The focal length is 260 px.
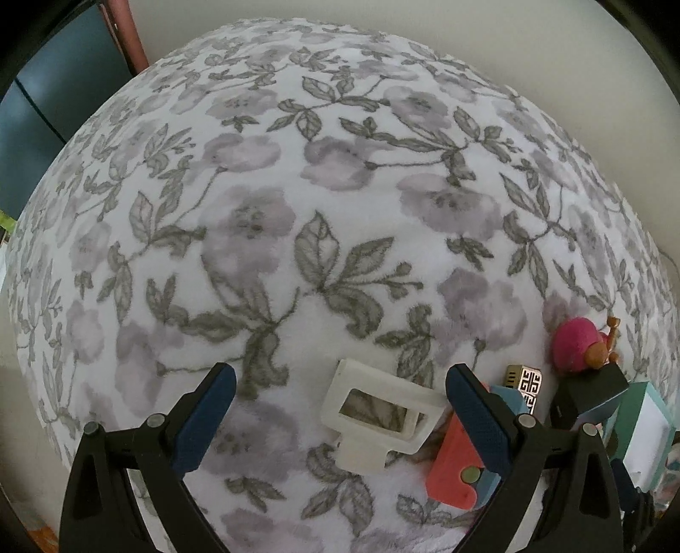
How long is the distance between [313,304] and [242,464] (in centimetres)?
10.1

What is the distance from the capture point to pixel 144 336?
131mm

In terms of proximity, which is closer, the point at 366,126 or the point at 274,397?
the point at 274,397

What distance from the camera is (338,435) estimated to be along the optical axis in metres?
0.122

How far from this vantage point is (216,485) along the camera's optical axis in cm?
11.0

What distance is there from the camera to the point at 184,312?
0.136 meters

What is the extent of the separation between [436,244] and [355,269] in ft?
0.173

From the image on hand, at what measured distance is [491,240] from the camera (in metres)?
0.152

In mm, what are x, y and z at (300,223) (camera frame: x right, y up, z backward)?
(-23, 41, -151)

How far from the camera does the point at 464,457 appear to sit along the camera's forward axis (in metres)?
0.101

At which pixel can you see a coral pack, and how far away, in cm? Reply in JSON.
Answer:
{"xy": [452, 463], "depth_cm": 10.2}

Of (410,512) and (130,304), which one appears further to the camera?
(130,304)

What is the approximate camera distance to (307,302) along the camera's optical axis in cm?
13.9

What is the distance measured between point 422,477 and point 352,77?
33.6 cm

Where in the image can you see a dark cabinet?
(55, 85)

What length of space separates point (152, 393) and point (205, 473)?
58 millimetres

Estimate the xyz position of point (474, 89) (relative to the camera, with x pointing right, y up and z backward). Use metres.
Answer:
(0.159, 0.237, -0.206)

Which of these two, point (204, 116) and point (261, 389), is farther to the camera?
point (204, 116)

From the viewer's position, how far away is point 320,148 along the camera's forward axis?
16.9 cm
